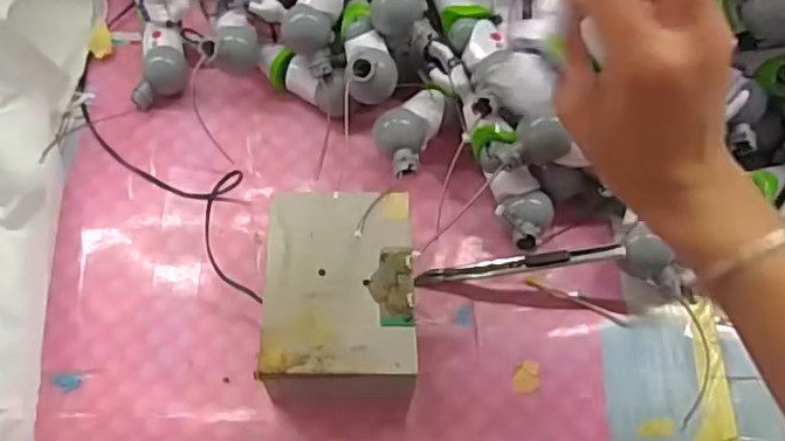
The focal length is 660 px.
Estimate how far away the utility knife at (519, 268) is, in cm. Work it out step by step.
Opposite edges: (414, 280), (625, 249)
Actual size across the line of sight ~ 14.3 cm
Apparent size = sqrt((625 - 414)**2 + (280 - 249)**2) = 213 px
Depth = focal length * actual size / apparent size = 660 * 14.3 / 213 = 44.3 cm
